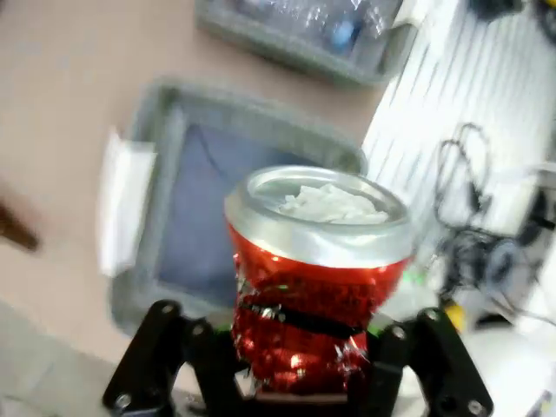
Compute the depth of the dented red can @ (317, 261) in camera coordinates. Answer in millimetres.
90 millimetres
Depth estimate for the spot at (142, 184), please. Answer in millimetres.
305 millimetres
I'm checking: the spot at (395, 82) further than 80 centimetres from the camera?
no
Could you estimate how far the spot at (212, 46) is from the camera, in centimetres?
33.3 centimetres
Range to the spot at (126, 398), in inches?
2.9 inches
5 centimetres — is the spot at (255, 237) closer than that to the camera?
no
